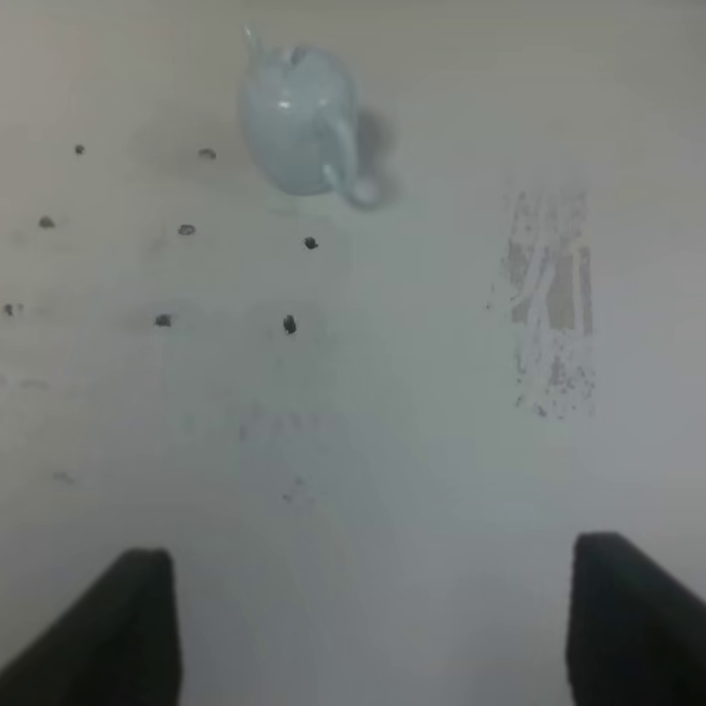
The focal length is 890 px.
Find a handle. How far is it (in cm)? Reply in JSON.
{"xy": [341, 183], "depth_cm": 53.8}
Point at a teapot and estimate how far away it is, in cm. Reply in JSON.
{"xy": [296, 91], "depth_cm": 50.1}
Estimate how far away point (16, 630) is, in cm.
38.0
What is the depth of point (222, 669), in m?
0.365
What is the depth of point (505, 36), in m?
0.635
